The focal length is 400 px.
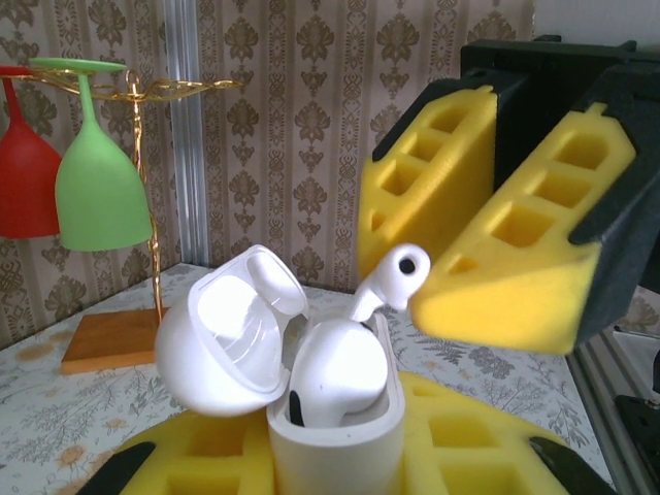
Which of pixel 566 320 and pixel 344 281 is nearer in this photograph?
pixel 566 320

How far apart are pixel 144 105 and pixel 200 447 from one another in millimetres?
765

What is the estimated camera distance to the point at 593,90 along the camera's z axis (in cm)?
9.7

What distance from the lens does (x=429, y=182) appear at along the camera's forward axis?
0.106 meters

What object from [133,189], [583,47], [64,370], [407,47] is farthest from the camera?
[407,47]

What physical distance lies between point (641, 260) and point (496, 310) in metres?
0.043

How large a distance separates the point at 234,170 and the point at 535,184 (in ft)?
2.489

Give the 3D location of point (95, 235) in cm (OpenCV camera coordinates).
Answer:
(-22.5, -1.2, 37.6)

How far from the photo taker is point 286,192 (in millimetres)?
774

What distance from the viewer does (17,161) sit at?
404 mm

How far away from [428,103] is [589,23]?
5.4cm

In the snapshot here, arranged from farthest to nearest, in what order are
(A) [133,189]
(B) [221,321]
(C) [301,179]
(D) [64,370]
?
(C) [301,179] → (D) [64,370] → (A) [133,189] → (B) [221,321]

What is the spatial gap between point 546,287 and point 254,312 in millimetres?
59

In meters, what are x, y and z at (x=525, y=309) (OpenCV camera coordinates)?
(0.042, 0.013, 0.087)

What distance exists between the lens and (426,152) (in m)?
0.116

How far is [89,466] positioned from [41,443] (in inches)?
2.44

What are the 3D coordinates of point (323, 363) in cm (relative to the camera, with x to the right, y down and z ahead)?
(-0.2, 1.7, 6.0)

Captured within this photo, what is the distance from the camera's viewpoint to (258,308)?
7.8 cm

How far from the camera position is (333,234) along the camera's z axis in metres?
0.766

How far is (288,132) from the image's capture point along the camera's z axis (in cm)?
73.8

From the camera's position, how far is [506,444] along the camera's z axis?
60mm

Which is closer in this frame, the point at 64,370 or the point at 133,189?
the point at 133,189

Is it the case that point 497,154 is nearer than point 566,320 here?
No
